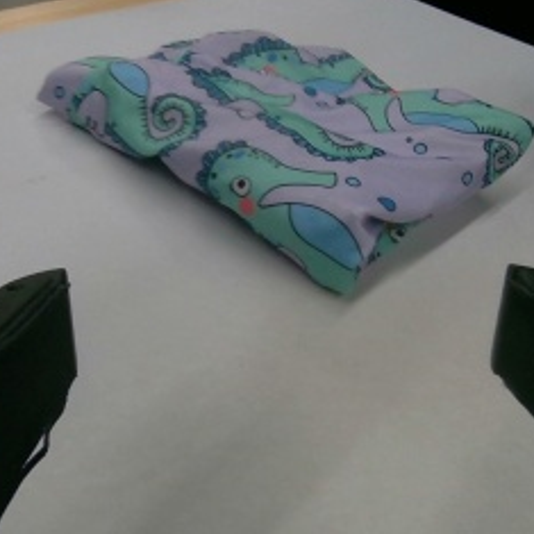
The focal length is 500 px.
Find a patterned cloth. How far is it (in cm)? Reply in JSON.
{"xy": [335, 155], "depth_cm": 22.1}
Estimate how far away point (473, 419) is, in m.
0.180
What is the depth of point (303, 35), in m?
0.408
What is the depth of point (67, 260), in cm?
21.7
